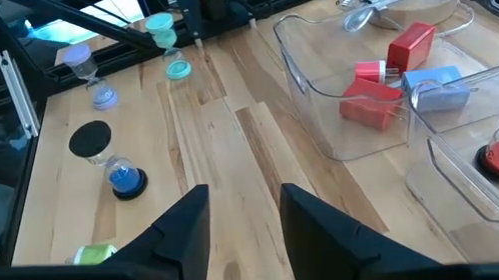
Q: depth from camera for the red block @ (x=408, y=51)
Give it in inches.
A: 15.2 inches.
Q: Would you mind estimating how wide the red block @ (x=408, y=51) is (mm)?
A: 70 millimetres.
